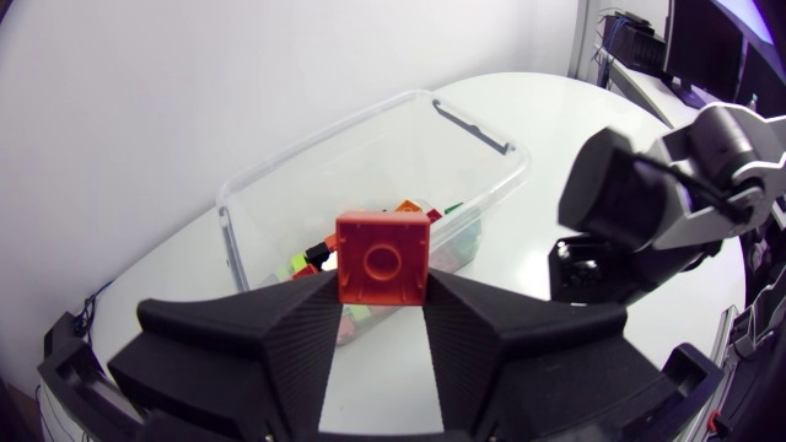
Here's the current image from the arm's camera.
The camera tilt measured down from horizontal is 53 degrees.
